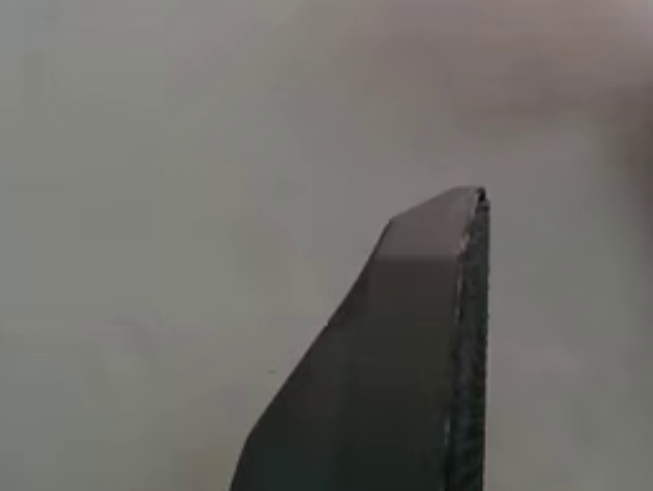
Could you figure out which of point [649, 120] and point [641, 390] is farther away?
Point [649, 120] is further away.
Range to point [623, 309]?
Maybe 15.6cm.
At what distance from the camera does point [77, 367] appear?
Estimated at 14.7cm.
What is the true 3D distance from point [623, 309] to point [478, 227]?
They're about 6.6cm apart.
Say the depth of point [367, 41].
The camera is 19.4cm from point [367, 41].
Point [478, 227] is how far from the camera?
9.9cm from the camera.
Check whether the distance from the camera to point [595, 342] is below 23cm.
Yes.
